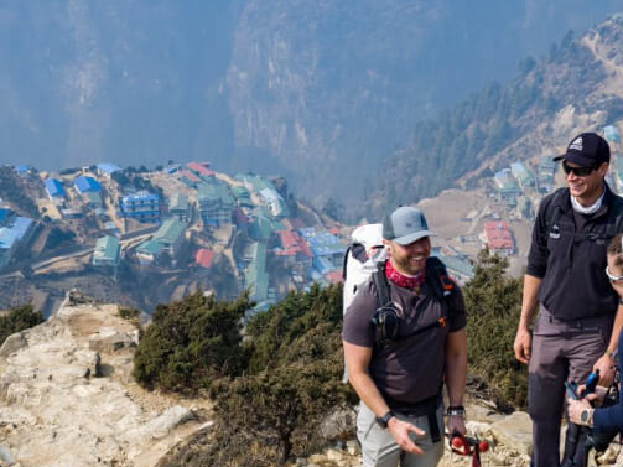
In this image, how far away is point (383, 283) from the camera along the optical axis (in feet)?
12.4

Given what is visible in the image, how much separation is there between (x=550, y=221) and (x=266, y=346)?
1114 centimetres

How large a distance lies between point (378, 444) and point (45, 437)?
28.7ft

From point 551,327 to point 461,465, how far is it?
7.44ft

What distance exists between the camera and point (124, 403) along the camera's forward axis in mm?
12320

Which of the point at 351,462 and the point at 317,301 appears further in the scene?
the point at 317,301

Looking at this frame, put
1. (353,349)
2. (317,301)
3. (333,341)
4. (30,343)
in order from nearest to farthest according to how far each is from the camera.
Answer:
(353,349), (333,341), (30,343), (317,301)

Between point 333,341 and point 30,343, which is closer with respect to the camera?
point 333,341

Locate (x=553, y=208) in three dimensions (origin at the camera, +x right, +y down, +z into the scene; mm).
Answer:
(1417, -149, 4254)

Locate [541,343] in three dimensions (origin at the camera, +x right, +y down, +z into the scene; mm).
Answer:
(1380, 661, 4307)

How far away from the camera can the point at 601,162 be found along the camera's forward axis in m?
3.94

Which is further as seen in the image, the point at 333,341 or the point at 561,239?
the point at 333,341

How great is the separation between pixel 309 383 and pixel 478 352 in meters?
3.76

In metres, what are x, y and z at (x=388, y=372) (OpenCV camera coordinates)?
(0.40, 0.73, 3.87)

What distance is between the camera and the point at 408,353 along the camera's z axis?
3836 millimetres

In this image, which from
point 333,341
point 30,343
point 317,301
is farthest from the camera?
point 317,301

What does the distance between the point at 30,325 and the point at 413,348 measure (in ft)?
69.6

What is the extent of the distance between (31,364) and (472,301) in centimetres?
841

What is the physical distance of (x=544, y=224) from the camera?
4.30 m

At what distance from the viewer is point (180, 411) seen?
434 inches

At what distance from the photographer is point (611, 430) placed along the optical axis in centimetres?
304

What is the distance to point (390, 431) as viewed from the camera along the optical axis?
3.83 metres

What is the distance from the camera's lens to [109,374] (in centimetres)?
1423
